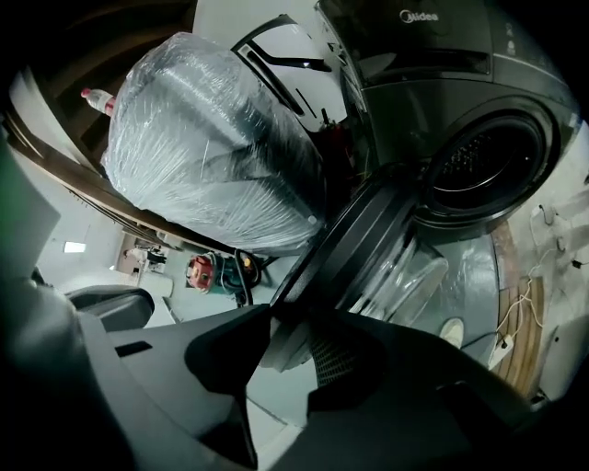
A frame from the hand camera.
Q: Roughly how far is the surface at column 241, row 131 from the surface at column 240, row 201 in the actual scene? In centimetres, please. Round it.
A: It's about 21 cm.
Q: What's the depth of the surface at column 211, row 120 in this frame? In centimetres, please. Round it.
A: Roughly 24 cm.
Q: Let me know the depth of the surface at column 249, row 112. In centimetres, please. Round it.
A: About 29 cm from the camera.
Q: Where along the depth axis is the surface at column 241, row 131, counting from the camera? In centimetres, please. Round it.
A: Roughly 29 cm from the viewpoint.
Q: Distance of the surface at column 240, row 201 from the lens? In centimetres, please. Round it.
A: Maybe 42 cm.
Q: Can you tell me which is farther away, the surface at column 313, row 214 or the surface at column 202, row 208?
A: I'd go with the surface at column 313, row 214.
